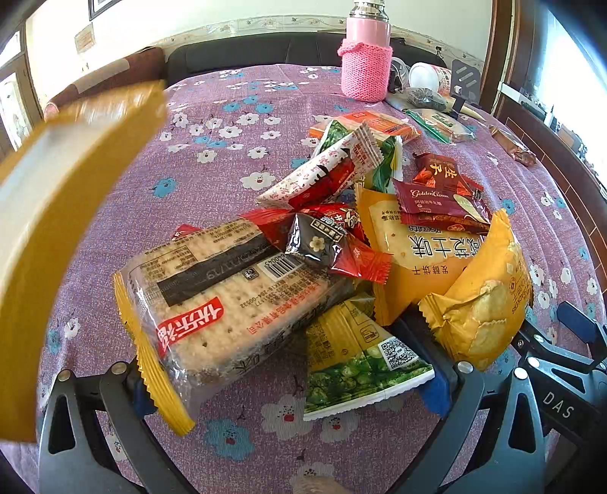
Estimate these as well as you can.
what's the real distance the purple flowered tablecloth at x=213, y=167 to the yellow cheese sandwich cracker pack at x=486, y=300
21.7 cm
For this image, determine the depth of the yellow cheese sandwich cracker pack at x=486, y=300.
7.4 cm
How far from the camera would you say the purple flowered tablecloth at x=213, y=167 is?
19.2 cm
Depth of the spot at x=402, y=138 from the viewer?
18.4 cm
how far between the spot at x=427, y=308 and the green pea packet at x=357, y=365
4.0 cm
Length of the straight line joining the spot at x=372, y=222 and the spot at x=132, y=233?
16.9 cm
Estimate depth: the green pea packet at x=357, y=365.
7.2 cm
